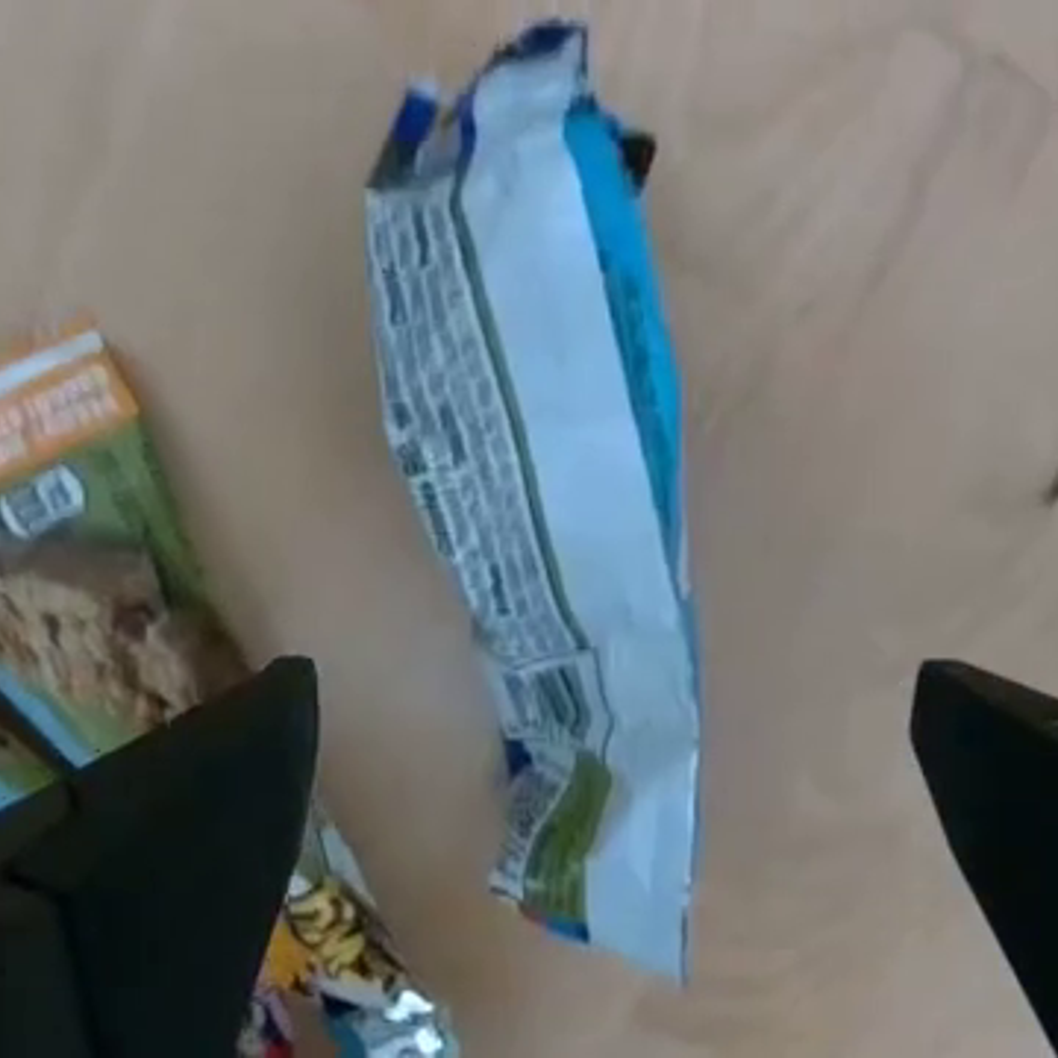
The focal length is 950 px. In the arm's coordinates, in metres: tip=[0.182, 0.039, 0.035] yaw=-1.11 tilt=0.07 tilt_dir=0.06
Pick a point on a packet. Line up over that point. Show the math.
Packet: pixel (24, 512)
Spot straight below the gripper: (602, 628)
Error right in the picture ≈ -0.079 m
Error up in the picture ≈ 0.014 m
Picture right, in the arm's axes = (cos(yaw), sin(yaw)) = (cos(-1.11), sin(-1.11)) = (0.445, -0.896)
Picture up, in the arm's axes = (-sin(yaw), cos(yaw)) = (0.896, 0.445)
Move = error right × picture right + error up × picture up = -0.079 × (0.445, -0.896) + 0.014 × (0.896, 0.445) = (-0.023, 0.077) m
Goal = tip + move = (0.182, 0.039) + (-0.023, 0.077) = (0.159, 0.116) m
Length of the move = √((-0.023)² + 0.077²) = 0.080 m
Already lined up (within 0.02 m)? 0.080 ≥ 0.02, so no
